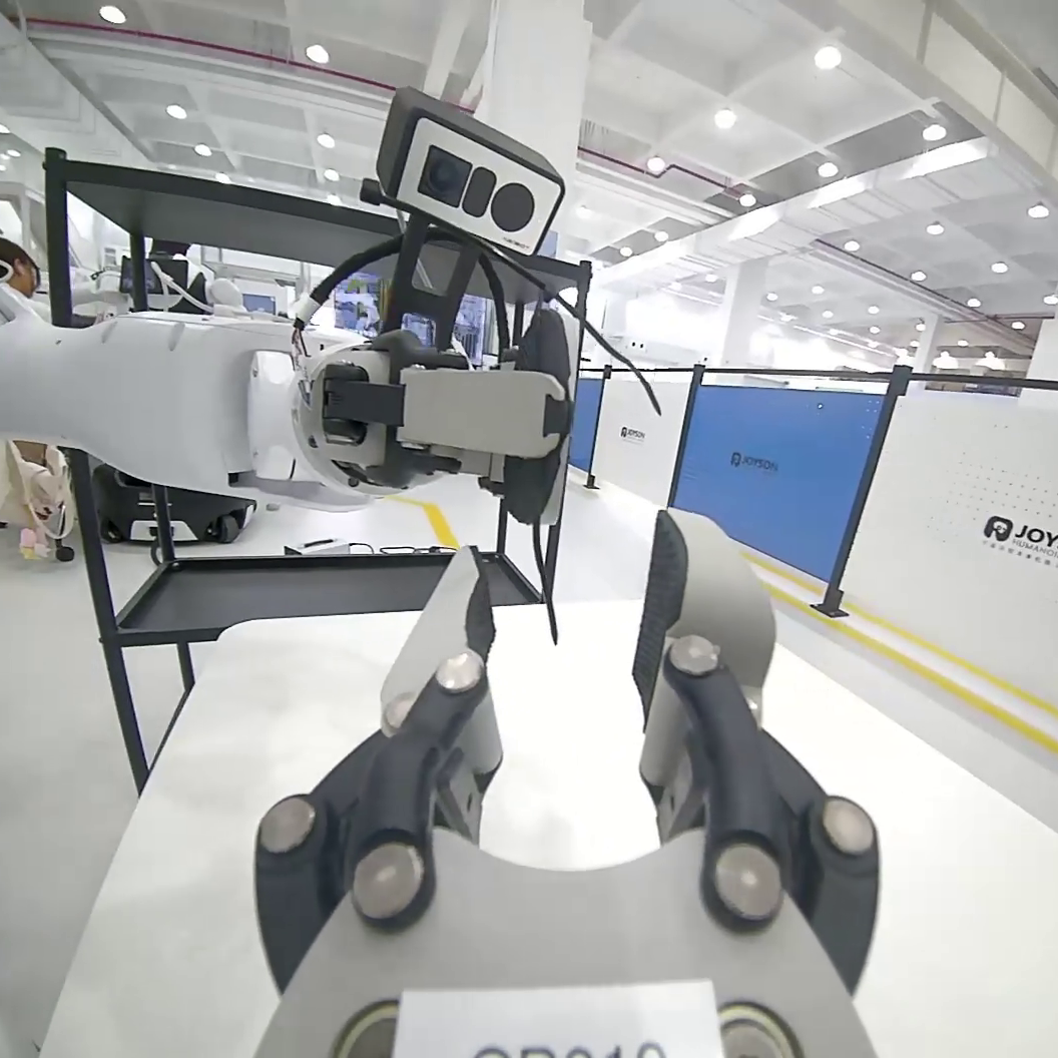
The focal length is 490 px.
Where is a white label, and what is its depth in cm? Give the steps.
Position in the image: (672, 1019)
Edge pixels: (398, 1019), (717, 1019)
Apparent size = 717 - 398 = 319 px
Real size ≈ 3.2 cm
Depth = focal length * real size / apparent size = 490 * 3.2 / 319 = 4.9 cm
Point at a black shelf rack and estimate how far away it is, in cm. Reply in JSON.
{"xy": [187, 600], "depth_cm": 81.1}
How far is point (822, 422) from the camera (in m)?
2.058
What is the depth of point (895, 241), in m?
4.117
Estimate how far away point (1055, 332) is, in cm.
351.3
